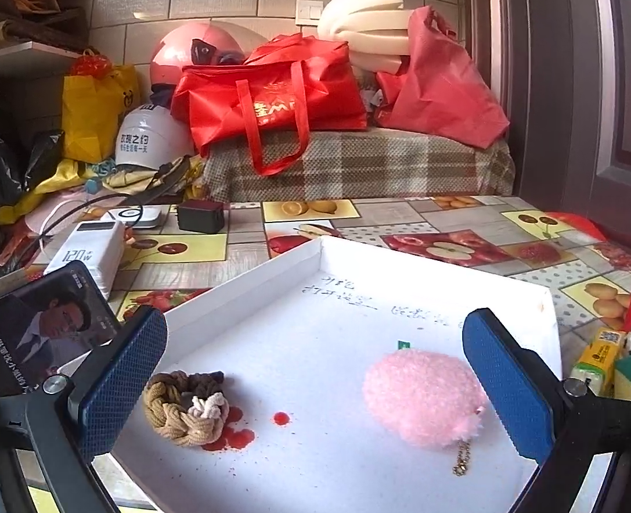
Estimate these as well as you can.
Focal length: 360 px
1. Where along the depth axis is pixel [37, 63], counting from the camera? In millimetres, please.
580 millimetres.
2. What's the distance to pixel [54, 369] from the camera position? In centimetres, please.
18.7 centimetres.
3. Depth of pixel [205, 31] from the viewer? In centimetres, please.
70.8 centimetres.
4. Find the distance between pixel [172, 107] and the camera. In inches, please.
27.5 inches.
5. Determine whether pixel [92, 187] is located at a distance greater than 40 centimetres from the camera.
Yes.
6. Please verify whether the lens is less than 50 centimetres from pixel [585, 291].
Yes.
